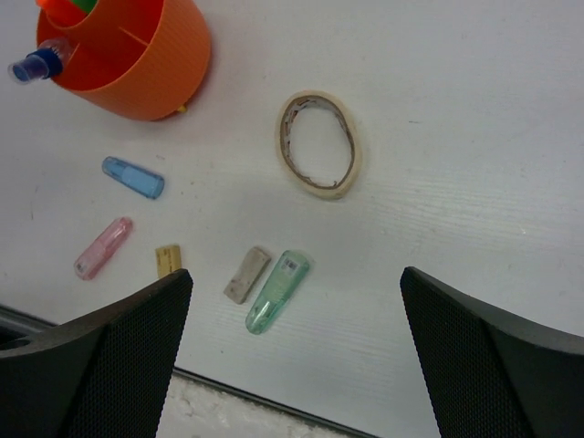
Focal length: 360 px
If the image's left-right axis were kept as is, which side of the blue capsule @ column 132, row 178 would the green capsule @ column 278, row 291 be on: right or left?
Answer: Right.
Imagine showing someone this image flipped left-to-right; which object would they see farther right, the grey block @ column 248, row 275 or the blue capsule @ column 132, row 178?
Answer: The blue capsule.
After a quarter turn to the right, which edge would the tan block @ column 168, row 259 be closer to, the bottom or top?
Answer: Top.
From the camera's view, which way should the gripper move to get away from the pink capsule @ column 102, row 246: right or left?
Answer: Right.
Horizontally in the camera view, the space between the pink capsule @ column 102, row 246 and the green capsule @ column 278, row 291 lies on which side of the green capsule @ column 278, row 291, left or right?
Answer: Left.
